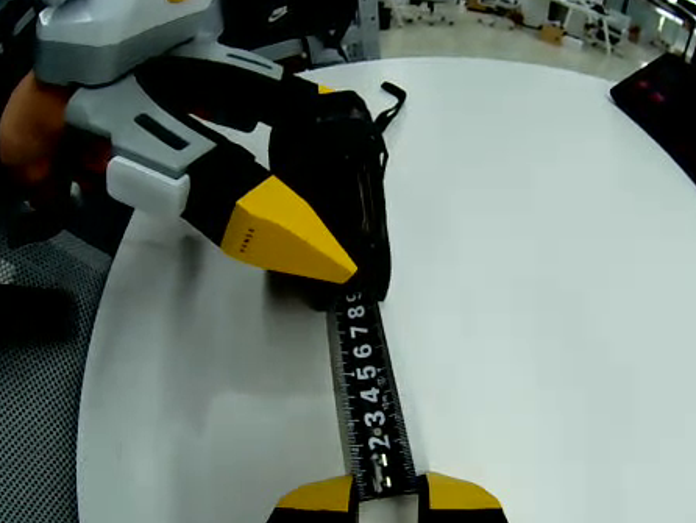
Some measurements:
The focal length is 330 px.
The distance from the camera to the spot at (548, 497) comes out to 9.3 centimeters.
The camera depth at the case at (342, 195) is 13.6 centimeters.
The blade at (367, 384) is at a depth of 11.7 centimeters.
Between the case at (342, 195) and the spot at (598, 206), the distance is 18.3 centimeters.
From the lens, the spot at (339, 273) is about 13.1 centimeters away.
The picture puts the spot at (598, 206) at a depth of 18.3 centimeters.
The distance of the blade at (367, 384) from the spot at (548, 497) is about 9.4 centimeters.
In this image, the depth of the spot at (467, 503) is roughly 6.9 centimeters.
